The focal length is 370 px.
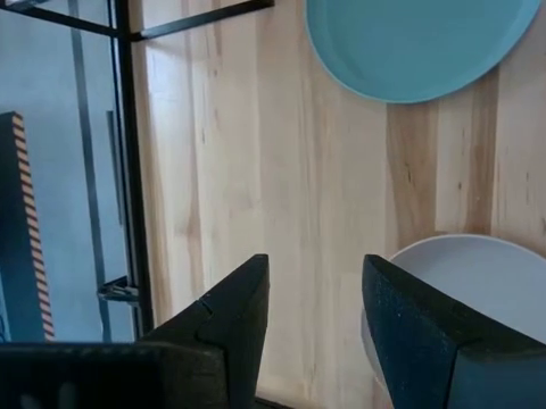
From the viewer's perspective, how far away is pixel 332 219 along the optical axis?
0.368 metres

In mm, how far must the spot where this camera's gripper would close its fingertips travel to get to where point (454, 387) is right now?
53

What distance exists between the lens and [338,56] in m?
0.337

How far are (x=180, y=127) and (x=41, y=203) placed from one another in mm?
2104

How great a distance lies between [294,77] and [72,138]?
1911mm

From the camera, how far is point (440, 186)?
0.314 m

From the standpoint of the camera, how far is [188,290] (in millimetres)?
478

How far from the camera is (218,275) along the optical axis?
0.450 metres

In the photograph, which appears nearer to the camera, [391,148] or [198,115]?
[391,148]

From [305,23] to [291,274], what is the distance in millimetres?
250

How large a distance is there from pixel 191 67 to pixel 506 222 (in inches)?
14.19

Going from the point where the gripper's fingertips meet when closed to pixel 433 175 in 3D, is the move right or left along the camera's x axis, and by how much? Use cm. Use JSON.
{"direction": "right", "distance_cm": 12.6}

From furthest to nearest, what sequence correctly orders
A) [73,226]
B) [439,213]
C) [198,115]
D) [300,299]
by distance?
[73,226], [198,115], [300,299], [439,213]

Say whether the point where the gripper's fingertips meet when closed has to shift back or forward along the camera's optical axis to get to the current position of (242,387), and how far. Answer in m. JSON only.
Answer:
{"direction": "back", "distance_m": 0.038}

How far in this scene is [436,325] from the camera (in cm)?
6.4

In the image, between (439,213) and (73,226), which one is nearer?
(439,213)

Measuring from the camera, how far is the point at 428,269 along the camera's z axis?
32.5 cm

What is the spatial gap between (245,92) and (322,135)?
101 mm

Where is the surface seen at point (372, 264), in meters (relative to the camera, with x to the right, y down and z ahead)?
(0.027, 0.016, 0.097)

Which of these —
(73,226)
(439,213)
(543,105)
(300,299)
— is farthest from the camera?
(73,226)

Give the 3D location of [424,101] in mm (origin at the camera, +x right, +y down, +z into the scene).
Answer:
(131, -89, 312)

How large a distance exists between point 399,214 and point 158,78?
327 millimetres

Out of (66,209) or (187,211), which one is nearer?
(187,211)

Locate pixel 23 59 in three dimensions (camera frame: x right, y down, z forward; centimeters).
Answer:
(-137.4, -79.9, 207.2)

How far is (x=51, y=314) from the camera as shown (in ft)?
7.420

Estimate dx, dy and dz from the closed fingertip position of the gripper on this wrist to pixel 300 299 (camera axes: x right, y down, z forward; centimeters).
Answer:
(1.6, 8.3, 28.9)

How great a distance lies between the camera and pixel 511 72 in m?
0.278
